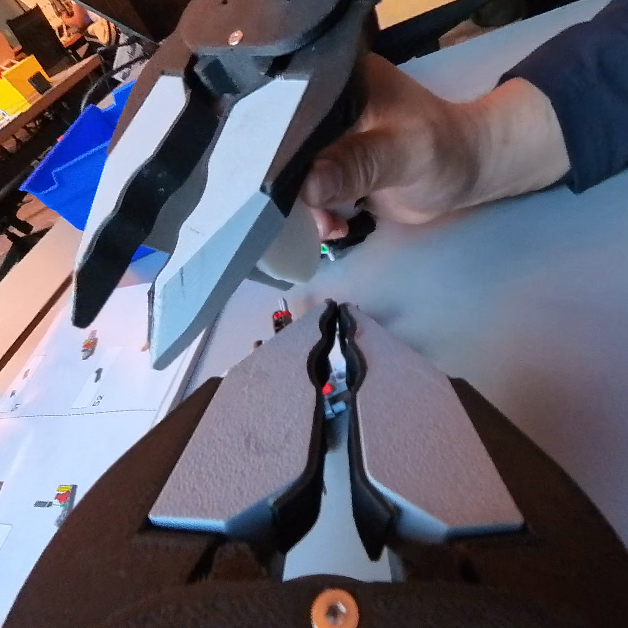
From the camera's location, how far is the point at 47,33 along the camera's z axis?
380.6 cm

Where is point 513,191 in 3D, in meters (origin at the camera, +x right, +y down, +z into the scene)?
(0.119, -0.071, 0.231)

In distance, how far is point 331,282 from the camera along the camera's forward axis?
269mm

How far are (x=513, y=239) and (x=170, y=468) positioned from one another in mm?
222

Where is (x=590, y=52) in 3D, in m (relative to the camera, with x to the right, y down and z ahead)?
(0.143, -0.132, 0.202)

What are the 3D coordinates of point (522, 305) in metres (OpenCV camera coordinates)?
(0.107, -0.003, 0.194)

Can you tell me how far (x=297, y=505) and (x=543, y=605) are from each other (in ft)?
0.13

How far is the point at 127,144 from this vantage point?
0.16m

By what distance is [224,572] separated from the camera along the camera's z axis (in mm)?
56

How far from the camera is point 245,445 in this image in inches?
3.04

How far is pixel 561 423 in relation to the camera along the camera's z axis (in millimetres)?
150

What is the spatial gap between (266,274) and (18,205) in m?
2.46

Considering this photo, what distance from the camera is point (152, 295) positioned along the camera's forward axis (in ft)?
0.43

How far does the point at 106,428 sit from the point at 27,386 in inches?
5.05

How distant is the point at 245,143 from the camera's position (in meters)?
0.13

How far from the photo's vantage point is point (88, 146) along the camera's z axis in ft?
1.53
